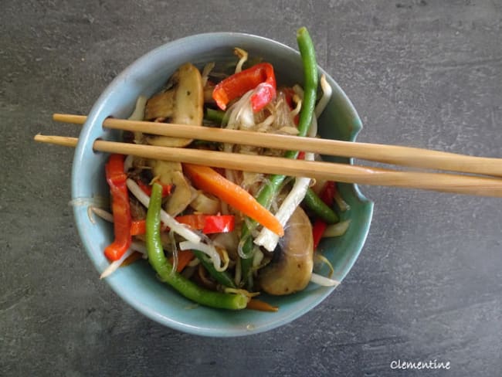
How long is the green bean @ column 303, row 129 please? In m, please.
0.130
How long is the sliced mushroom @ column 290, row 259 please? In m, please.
0.043
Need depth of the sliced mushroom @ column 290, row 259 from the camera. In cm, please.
35.1
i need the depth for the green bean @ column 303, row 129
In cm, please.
35.0
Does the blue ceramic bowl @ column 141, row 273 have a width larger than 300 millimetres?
No.
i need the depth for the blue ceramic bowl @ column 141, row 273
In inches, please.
14.1
